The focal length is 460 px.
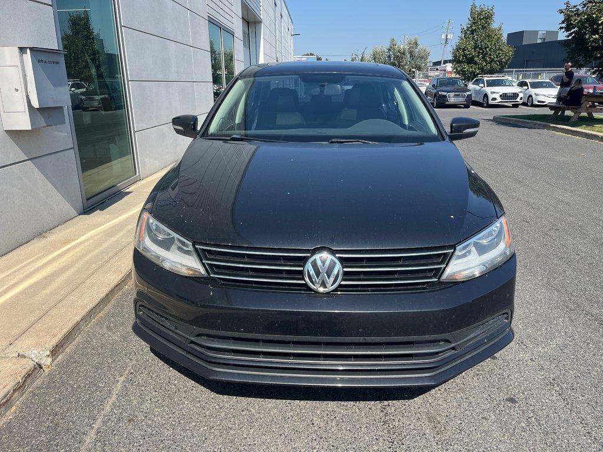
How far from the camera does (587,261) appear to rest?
4.13 metres

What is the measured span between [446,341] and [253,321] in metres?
0.85

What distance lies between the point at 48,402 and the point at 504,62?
38.9m

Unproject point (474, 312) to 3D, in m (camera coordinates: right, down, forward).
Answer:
(0.78, 0.39, 2.08)

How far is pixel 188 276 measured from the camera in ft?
6.88

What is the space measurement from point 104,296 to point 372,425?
7.02ft

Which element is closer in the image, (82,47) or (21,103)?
(21,103)

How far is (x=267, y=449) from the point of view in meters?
2.07

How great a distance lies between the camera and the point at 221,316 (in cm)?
200

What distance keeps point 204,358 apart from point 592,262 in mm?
3651

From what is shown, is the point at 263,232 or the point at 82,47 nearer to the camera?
the point at 263,232

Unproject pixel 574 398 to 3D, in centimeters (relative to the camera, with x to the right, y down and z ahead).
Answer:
(141, 89, 238)

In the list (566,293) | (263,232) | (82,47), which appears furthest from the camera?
(82,47)

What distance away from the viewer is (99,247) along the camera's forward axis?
14.0 feet

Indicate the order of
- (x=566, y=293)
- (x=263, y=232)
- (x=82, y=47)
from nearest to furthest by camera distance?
(x=263, y=232) < (x=566, y=293) < (x=82, y=47)

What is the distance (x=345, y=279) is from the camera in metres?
1.99

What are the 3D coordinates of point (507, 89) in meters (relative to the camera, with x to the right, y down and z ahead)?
(11.05, -7.30, 24.70)

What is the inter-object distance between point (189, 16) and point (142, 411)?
9.61 m

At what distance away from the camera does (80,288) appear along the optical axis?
3447 mm

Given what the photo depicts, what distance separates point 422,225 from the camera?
2.10 metres

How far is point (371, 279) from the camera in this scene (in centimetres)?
200

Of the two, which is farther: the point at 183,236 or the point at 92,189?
the point at 92,189

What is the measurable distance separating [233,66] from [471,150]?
9.05 m
